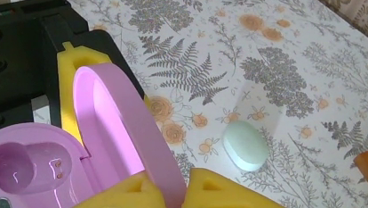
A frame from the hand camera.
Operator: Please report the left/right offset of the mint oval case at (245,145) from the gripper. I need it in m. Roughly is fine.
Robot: Right 0.09 m
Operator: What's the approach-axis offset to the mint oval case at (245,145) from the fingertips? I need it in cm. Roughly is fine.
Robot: ~25 cm
